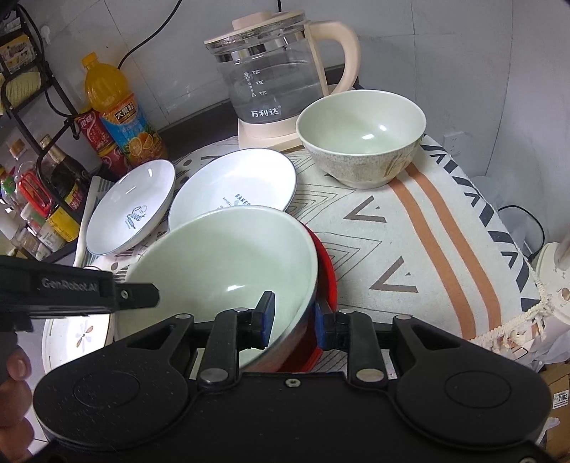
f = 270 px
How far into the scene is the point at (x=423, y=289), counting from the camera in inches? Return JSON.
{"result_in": 8.3}
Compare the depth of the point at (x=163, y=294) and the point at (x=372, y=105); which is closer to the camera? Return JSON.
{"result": "point at (x=163, y=294)"}
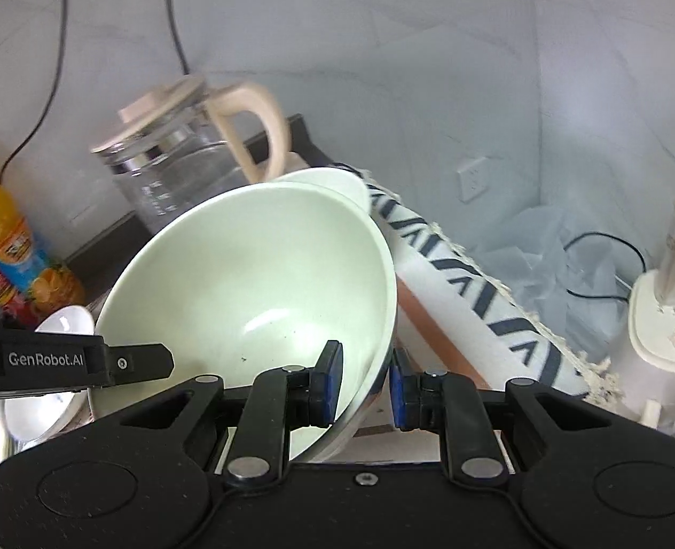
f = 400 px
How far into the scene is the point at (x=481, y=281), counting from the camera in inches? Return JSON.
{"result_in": 12.4}
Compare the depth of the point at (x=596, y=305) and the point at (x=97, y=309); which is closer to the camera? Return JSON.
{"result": "point at (x=97, y=309)"}
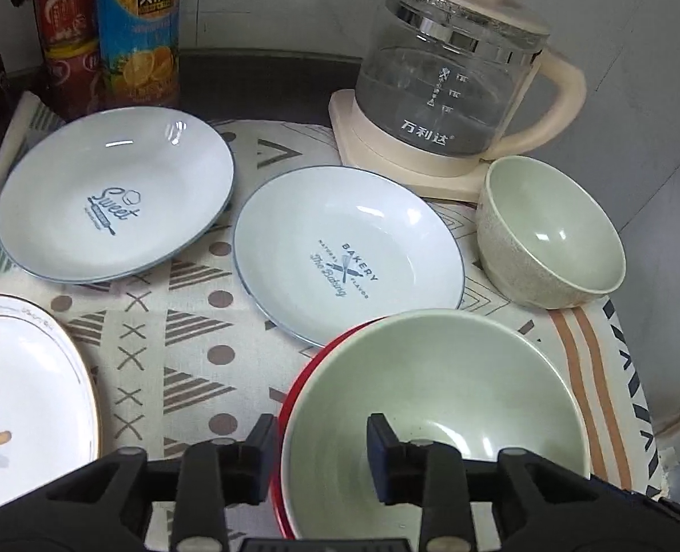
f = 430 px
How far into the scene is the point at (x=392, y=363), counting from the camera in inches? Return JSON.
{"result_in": 7.9}
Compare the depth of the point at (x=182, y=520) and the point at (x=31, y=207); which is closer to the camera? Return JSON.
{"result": "point at (x=182, y=520)"}
